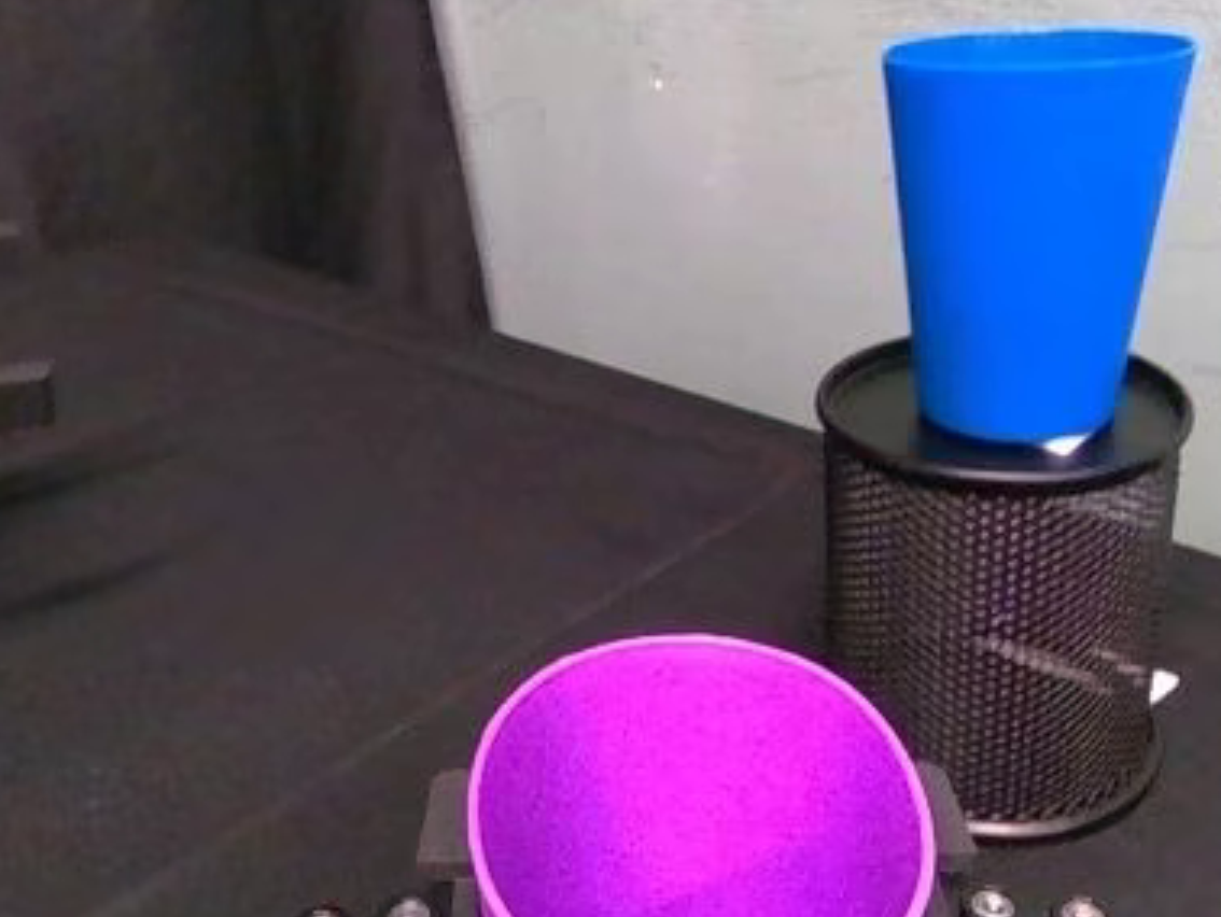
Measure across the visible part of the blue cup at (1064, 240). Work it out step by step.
True size ≈ 5.1 cm
Endpoints: (902, 240), (1154, 240)
Size in pixels = 1154 − 902 = 252 px
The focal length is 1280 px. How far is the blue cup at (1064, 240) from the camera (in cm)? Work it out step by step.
Distance from the camera = focal length × true size ÷ size in pixels = 1280 × 5.1 ÷ 252 = 25.9 cm
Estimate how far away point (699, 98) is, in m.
0.876
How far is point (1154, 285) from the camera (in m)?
0.675
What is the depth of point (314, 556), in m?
0.450
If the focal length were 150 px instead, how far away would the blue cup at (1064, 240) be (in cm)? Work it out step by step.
Distance from the camera = focal length × true size ÷ size in pixels = 150 × 5.1 ÷ 252 = 3.0 cm
